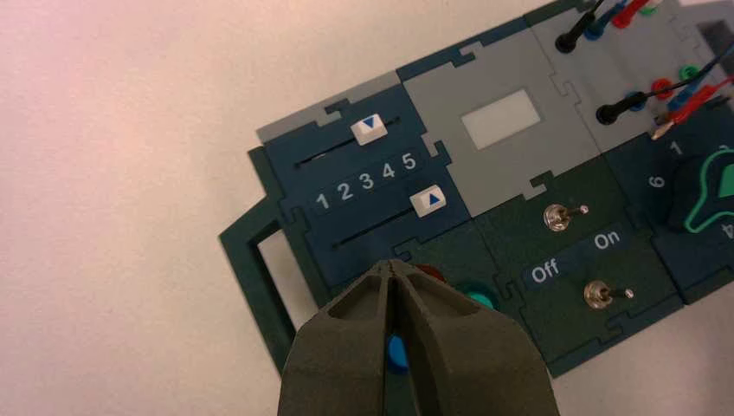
The depth at point (38, 374) is 29 cm.
The distance of point (550, 145) from point (38, 374) is about 41 cm.
The depth of point (645, 157) is 24 cm.
The segment joining point (583, 221) and point (645, 157) has a length of 6 cm.
The camera's distance to point (550, 145) comes out to 24 cm.
In this photo, of point (583, 221) and point (206, 348), the more distant one is point (206, 348).
The z-distance from the camera to point (295, 288) is 24 cm.
The distance from the camera to point (318, 166) is 23 cm.
